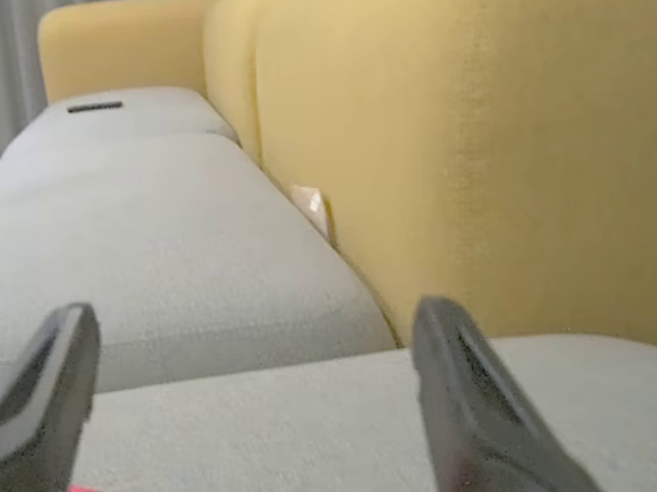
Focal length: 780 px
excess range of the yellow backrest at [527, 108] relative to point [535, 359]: 9.3 centimetres.
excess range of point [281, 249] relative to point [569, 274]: 17.5 centimetres.
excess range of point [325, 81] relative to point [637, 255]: 33.7 centimetres.
